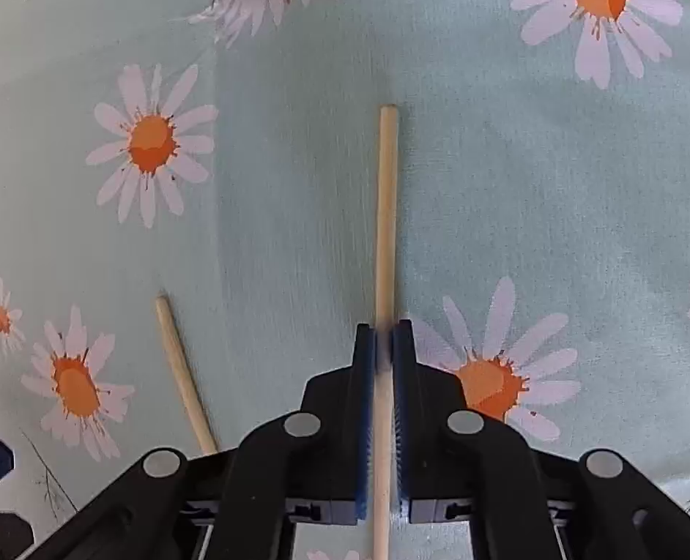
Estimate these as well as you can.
> Depth to pixel (318, 527), please. Give it in centimeters. Tell me briefly.
The image puts pixel (318, 527) at a depth of 14.8 centimetres.
> Pixel (583, 340) to pixel (44, 293), how far in centimeters? Use a full sentence.
A string stretched from pixel (583, 340) to pixel (44, 293) would measure 19.6 centimetres.
> What distance is pixel (44, 293) from the camera at in centimeters? Tell me briefly.
The camera sees pixel (44, 293) at a depth of 15.3 centimetres.
> Distance between pixel (353, 143) and pixel (1, 238) please
Give it in centimeters. Use a full sentence.
The real-world distance between pixel (353, 143) and pixel (1, 238) is approximately 15.9 centimetres.
> Estimate the true distance between pixel (30, 178) and pixel (639, 394). Give it in centimeters. Use a full sentence.
The vector from pixel (30, 178) to pixel (639, 394) has a length of 23.8 centimetres.
> i need the depth for pixel (353, 143)
Give it in centimeters. Tell me briefly.
Looking through the camera, pixel (353, 143) is about 12.4 centimetres away.
